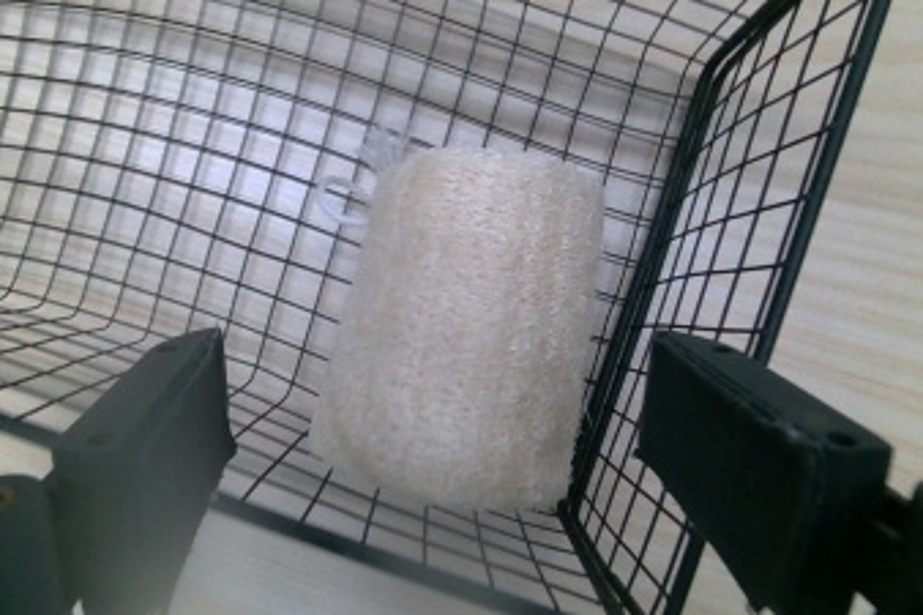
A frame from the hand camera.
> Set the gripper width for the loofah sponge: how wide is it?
That'd be about 57 mm.
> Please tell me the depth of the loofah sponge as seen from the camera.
Its depth is about 125 mm.
